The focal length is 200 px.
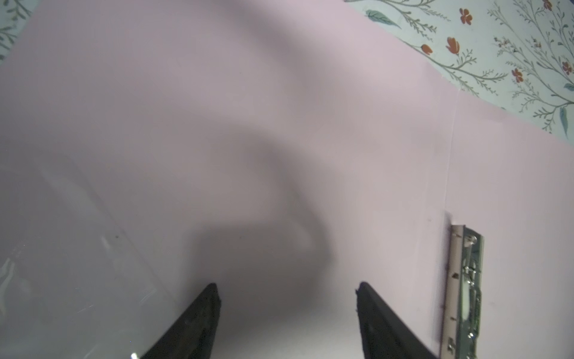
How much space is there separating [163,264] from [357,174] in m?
0.116

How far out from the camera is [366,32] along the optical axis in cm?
15.1

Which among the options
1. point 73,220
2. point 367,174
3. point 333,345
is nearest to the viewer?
point 73,220

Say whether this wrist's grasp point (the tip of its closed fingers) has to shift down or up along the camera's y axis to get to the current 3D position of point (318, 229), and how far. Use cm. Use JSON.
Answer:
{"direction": "up", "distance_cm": 2.4}

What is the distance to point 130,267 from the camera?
92mm

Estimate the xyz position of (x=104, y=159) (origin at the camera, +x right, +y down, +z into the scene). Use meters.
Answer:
(-0.087, -0.009, 0.095)

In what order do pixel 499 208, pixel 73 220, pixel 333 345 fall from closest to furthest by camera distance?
1. pixel 73 220
2. pixel 333 345
3. pixel 499 208

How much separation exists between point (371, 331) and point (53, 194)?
145 mm

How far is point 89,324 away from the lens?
0.085 m

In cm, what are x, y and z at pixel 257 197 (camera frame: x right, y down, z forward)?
(-1.7, 0.9, 11.1)

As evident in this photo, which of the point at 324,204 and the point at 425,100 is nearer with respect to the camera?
the point at 324,204

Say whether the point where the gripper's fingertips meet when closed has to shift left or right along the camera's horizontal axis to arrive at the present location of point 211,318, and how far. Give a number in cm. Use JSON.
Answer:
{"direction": "left", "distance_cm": 3.2}

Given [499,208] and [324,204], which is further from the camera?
[499,208]

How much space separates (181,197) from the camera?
4.00 inches

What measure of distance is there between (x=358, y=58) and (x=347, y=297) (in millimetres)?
148

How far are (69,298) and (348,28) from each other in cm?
21.2

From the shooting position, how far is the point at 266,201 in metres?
0.112

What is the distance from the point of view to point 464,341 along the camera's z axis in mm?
126

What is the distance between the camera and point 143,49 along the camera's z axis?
10.7 cm

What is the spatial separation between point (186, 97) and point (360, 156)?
0.356 feet

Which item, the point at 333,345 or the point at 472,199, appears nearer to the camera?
the point at 333,345

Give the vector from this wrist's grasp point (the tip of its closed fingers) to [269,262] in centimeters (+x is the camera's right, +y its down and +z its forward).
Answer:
(-0.9, -1.0, 1.4)

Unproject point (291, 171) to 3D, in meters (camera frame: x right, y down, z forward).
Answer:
(0.003, -0.005, 0.118)

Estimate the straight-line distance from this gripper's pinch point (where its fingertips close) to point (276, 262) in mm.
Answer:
18

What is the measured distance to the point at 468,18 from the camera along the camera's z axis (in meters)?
0.187

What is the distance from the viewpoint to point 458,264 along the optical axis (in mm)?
136

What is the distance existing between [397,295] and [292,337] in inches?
2.67
